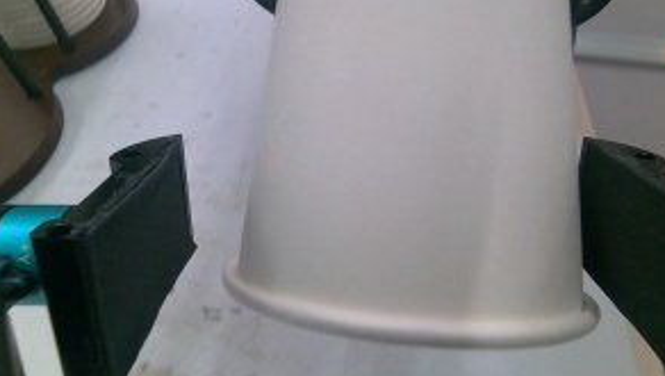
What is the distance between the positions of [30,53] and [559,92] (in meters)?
0.304

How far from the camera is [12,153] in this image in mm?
245

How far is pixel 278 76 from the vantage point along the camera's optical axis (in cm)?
9.3

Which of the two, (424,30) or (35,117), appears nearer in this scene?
(424,30)

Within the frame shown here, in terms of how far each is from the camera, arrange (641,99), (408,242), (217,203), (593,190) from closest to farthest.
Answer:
(408,242)
(593,190)
(217,203)
(641,99)

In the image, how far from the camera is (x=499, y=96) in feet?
0.238

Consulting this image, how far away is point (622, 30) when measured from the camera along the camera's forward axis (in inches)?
44.73

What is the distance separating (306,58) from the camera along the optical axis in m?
0.076

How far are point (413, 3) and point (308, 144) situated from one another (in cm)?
2.6

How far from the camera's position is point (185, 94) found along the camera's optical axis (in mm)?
276

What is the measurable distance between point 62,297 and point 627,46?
131.0cm

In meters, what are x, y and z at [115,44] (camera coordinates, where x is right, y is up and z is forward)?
(-0.134, 0.088, 0.299)

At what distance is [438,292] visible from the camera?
0.069 metres

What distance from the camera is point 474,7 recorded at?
0.235ft

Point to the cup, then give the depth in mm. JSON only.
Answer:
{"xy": [422, 115], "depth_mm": 71}

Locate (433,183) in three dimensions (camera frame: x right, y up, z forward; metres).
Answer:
(0.015, 0.001, 0.071)

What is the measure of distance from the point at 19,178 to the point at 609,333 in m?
0.271

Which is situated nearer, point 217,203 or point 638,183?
point 638,183
